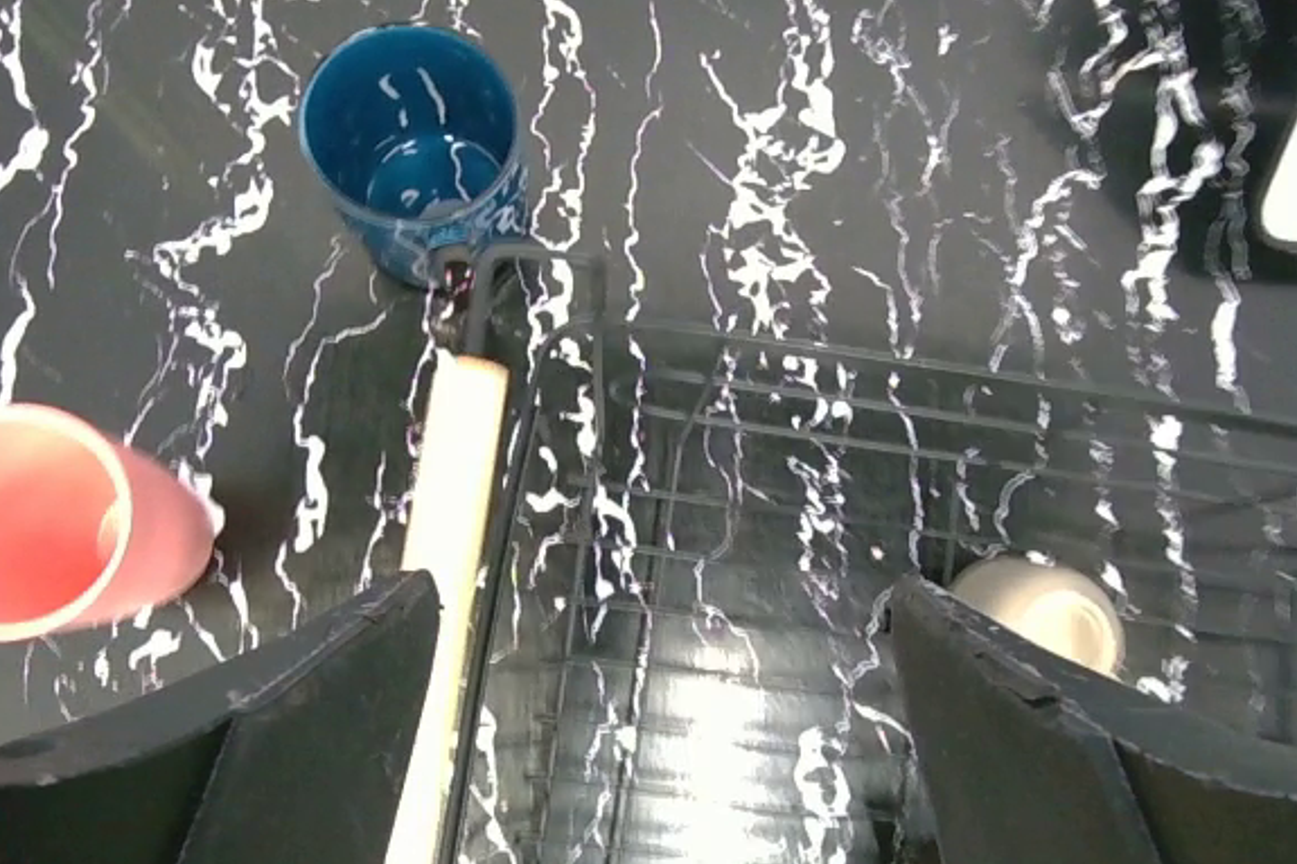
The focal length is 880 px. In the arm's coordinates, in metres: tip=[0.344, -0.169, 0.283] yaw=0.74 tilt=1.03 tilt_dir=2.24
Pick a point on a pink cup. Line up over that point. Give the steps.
Pink cup: pixel (75, 529)
Going straight down, the gripper lands at: (604, 618)
Gap right in the picture: about -0.232 m
Gap up in the picture: about 0.035 m
Picture right, in the arm's axes = (cos(yaw), sin(yaw)) = (cos(0.74), sin(0.74)) = (0.738, 0.674)
Picture up, in the arm's axes = (-sin(yaw), cos(yaw)) = (-0.674, 0.738)
Move = gap right * picture right + gap up * picture up = -0.232 * (0.738, 0.674) + 0.035 * (-0.674, 0.738) = (-0.195, -0.131) m
Goal = tip + move = (0.344, -0.169) + (-0.195, -0.131) = (0.149, -0.300) m
Distance to move = sqrt((-0.195)^2 + (-0.131)^2) = 0.235 m
Lined up before moving (within 0.02 m)? 0.235 >= 0.02, so no
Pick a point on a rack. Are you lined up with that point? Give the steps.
Rack: pixel (686, 792)
Going straight down, the gripper lands at: (604, 618)
Gap right in the picture: about 0.040 m
Gap up in the picture: about -0.080 m
Picture right, in the arm's axes = (cos(yaw), sin(yaw)) = (cos(0.74), sin(0.74)) = (0.738, 0.674)
Picture up, in the arm's axes = (-sin(yaw), cos(yaw)) = (-0.674, 0.738)
Move = gap right * picture right + gap up * picture up = 0.040 * (0.738, 0.674) + (-0.080) * (-0.674, 0.738) = (0.083, -0.032) m
Goal = tip + move = (0.344, -0.169) + (0.083, -0.032) = (0.427, -0.201) m
Distance to move = sqrt(0.083^2 + (-0.032)^2) = 0.089 m
Lined up (within 0.02 m)? 0.089 >= 0.02, so no
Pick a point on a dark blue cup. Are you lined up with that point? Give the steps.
Dark blue cup: pixel (407, 111)
Going straight down, the gripper lands at: (604, 618)
Gap right in the picture: about -0.098 m
Gap up in the picture: about 0.226 m
Picture right, in the arm's axes = (cos(yaw), sin(yaw)) = (cos(0.74), sin(0.74)) = (0.738, 0.674)
Picture up, in the arm's axes = (-sin(yaw), cos(yaw)) = (-0.674, 0.738)
Move = gap right * picture right + gap up * picture up = -0.098 * (0.738, 0.674) + 0.226 * (-0.674, 0.738) = (-0.225, 0.101) m
Goal = tip + move = (0.344, -0.169) + (-0.225, 0.101) = (0.119, -0.068) m
Distance to move = sqrt((-0.225)^2 + 0.101^2) = 0.247 m
Lined up (within 0.02 m)? 0.247 >= 0.02, so no
